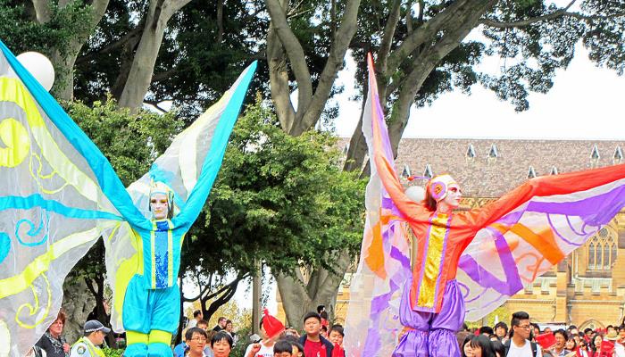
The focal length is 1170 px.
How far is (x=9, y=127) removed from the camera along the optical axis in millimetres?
9281

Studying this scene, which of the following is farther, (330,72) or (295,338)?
(330,72)

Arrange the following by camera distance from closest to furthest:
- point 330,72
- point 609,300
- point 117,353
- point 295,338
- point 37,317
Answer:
point 37,317, point 295,338, point 117,353, point 330,72, point 609,300

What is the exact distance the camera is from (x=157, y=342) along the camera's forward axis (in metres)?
9.49

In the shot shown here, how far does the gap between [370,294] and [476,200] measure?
65.4 metres

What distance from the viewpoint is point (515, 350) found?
11547 millimetres

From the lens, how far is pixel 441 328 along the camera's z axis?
9250 mm

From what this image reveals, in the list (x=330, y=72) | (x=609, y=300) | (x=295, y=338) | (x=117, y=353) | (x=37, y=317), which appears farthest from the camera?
(x=609, y=300)

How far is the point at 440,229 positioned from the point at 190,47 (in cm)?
1504

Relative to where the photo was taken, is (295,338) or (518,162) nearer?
(295,338)

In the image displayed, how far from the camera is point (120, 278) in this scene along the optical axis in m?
9.90

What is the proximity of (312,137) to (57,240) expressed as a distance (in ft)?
36.5

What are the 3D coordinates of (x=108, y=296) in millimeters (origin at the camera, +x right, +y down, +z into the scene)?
(-5348, 3101, 30578)

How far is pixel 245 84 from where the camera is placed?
1087cm

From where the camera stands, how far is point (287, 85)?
23.5 meters

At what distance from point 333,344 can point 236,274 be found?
514 inches

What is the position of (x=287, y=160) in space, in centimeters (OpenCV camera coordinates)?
(-40, -30, 1916)

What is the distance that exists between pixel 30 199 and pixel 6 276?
0.68 meters

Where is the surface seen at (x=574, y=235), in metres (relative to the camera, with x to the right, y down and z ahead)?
(2.18, 0.47, 9.70)

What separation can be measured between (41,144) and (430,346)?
11.6 ft

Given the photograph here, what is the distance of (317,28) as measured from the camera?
77.7 ft

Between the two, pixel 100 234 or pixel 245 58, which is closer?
pixel 100 234

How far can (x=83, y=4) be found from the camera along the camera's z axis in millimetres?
19312
